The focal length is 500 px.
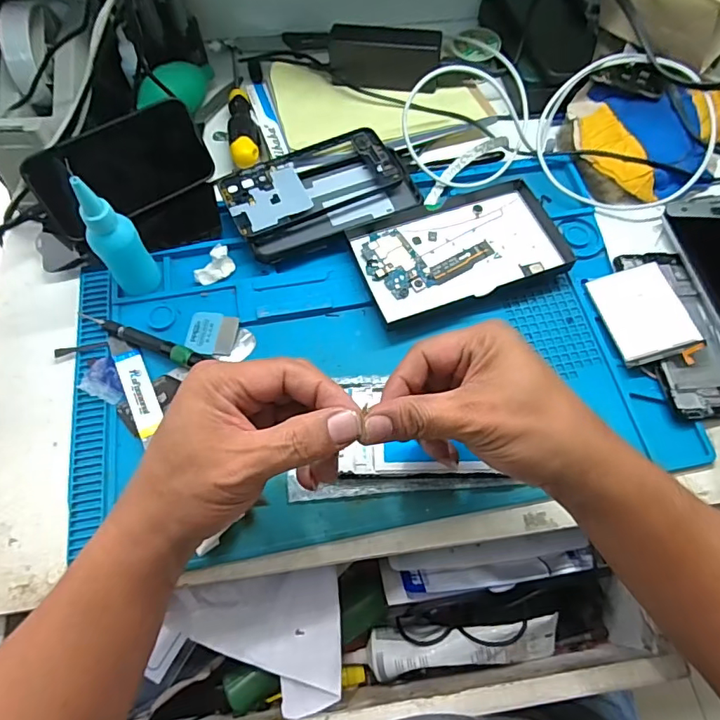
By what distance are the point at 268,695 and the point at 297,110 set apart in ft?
1.746

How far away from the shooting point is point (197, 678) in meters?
0.386

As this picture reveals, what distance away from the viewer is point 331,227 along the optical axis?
45.7cm

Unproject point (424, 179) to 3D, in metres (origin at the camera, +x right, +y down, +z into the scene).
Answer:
(0.063, -0.176, 0.487)

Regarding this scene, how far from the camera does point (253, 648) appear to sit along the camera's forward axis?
0.363 m

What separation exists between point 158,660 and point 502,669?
0.262m

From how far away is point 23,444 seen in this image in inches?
15.12

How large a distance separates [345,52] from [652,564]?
525mm

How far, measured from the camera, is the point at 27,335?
0.422 metres

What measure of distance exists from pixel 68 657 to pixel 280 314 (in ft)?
0.883

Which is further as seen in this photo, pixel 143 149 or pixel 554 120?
pixel 554 120

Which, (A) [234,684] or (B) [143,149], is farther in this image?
(B) [143,149]

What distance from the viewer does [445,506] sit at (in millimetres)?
368

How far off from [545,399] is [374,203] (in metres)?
0.275

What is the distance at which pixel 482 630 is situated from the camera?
0.376 metres

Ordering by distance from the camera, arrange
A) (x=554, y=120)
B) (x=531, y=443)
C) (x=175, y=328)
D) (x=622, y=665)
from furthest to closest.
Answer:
(x=554, y=120) → (x=175, y=328) → (x=622, y=665) → (x=531, y=443)

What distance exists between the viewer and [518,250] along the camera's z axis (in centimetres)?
45.3

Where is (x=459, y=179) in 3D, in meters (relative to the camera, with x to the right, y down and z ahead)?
(0.098, -0.177, 0.490)

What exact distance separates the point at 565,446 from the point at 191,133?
1.376ft

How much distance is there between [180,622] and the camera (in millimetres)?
380

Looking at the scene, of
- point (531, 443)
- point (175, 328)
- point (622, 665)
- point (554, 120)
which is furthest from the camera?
point (554, 120)

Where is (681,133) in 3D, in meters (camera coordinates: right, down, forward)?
(0.322, -0.227, 0.501)

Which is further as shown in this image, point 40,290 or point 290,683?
point 40,290
